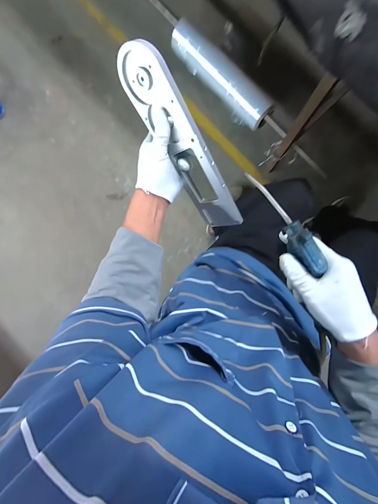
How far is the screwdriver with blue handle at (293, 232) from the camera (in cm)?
27.5
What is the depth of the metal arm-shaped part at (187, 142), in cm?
37.7
